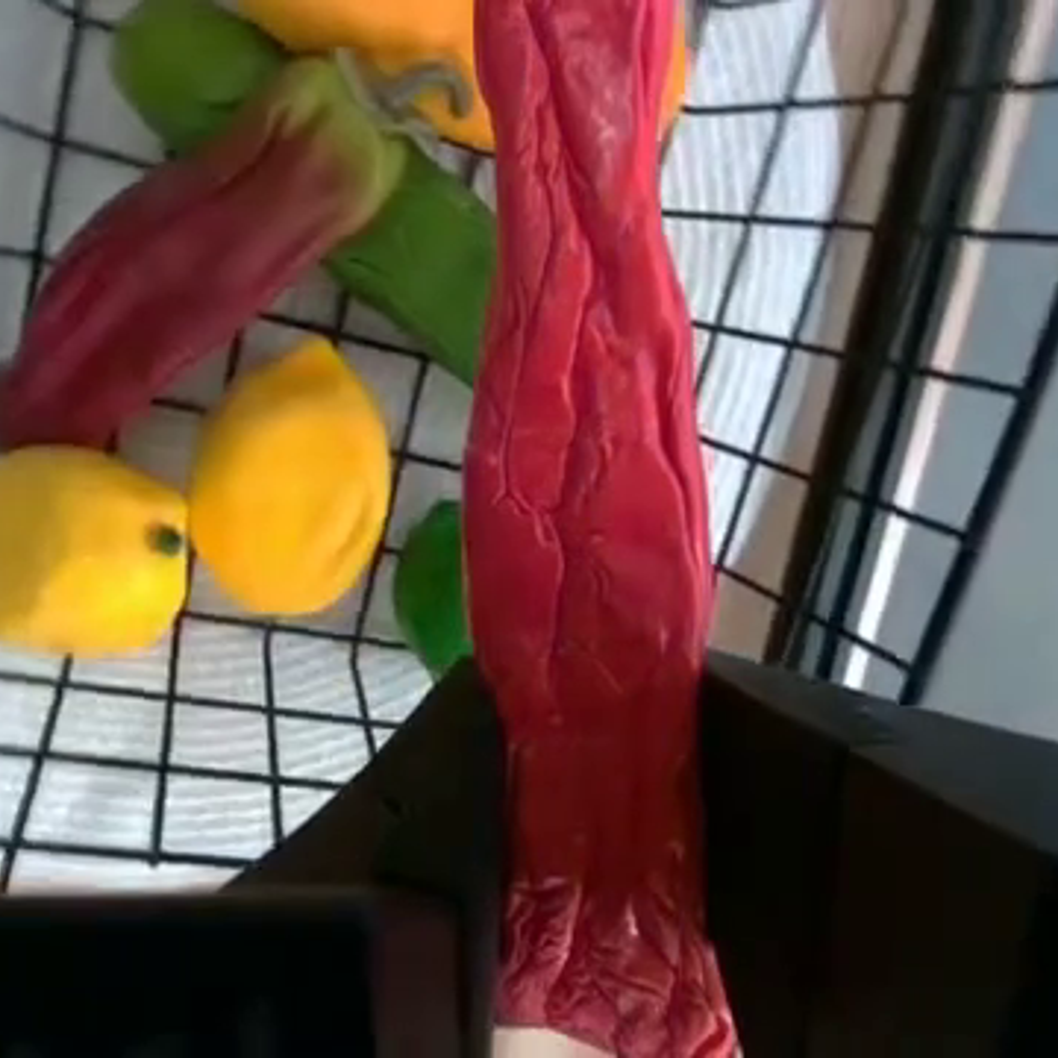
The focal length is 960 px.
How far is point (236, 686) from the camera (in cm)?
28.3
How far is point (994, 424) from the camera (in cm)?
33.6
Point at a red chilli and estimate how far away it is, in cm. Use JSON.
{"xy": [586, 504], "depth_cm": 8.6}
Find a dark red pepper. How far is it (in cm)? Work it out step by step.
Location: (183, 260)
Endpoints: (114, 197), (234, 335)
Size in the image = √((234 − 114)² + (335 − 197)²) = 183 px
Physical size ≈ 3.8 cm
Depth = focal length × physical size / size in the image = 960 × 3.8 / 183 = 19.9 cm
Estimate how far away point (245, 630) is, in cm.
27.9
